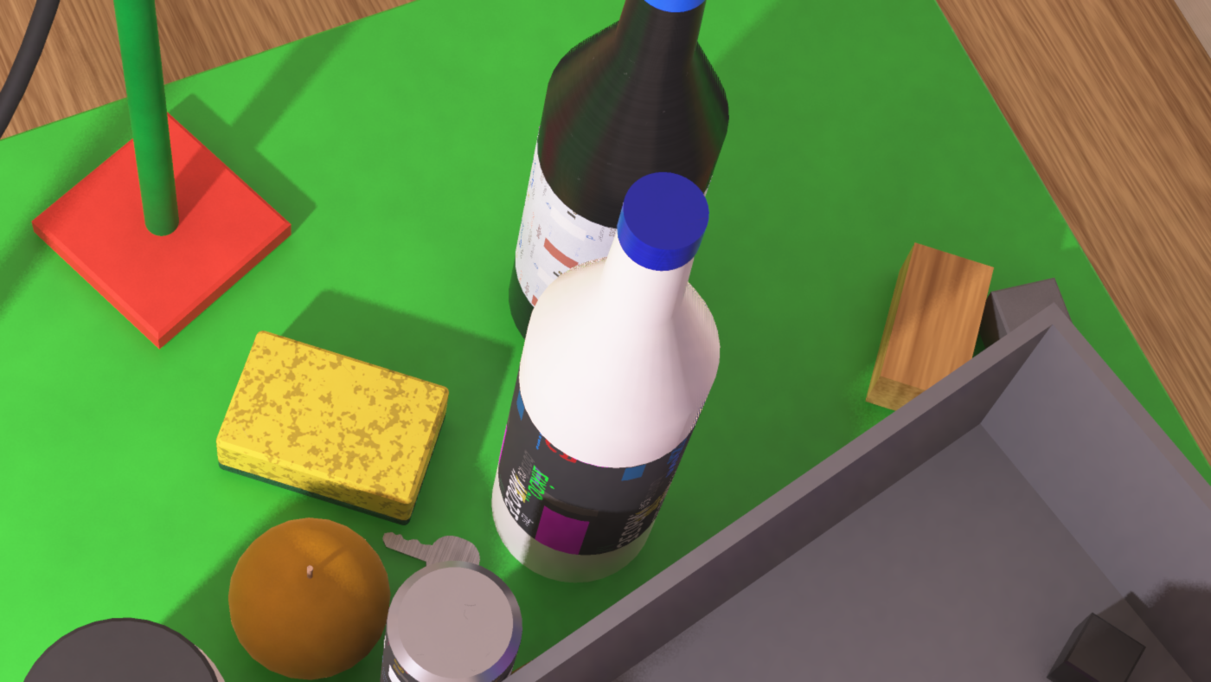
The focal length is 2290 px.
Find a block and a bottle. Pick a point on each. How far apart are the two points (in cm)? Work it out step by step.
Block: at (928, 324), depth ≈ 108.3 cm
Bottle: at (608, 392), depth ≈ 86.3 cm
Difference across the image ≈ 15.4 cm
Depth difference = 108.3 - 86.3 = 22.0 cm
Distance = sqrt(difference across the image^2 + depth difference^2) = sqrt(15.4^2 + 22.0^2) = 26.9 cm
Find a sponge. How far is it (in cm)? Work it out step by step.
Pixel: (332, 427)
Opposite edges: (233, 396), (430, 458)
Size in pixels = sqrt((430 - 233)^2 + (458 - 396)^2) = 207 px
True size ≈ 9.3 cm
Distance from the camera = focal length * true size / size in pixels = 2290 * 9.3 / 207 = 102.9 cm
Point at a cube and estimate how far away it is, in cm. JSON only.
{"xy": [1097, 653], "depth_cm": 102.7}
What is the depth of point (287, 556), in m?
0.970
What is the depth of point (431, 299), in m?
1.095
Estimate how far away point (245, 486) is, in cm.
104.6
